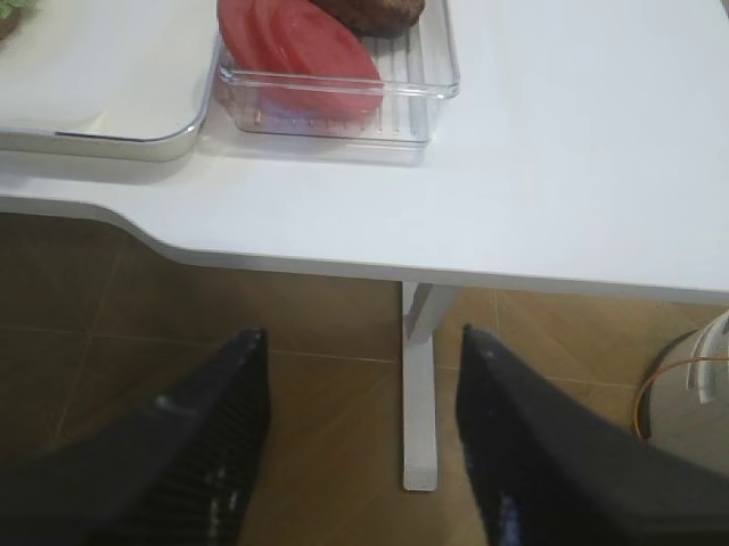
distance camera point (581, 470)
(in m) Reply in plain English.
The photo places point (581, 470) at a depth of 0.06 metres.
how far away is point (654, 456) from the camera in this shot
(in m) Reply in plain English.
Point (654, 456) is at a depth of 0.07 metres.
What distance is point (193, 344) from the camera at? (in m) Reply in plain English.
The camera is separated from point (193, 344) by 1.10 metres.
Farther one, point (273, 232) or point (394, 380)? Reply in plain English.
Between point (273, 232) and point (394, 380), the one lying at greater depth is point (394, 380).
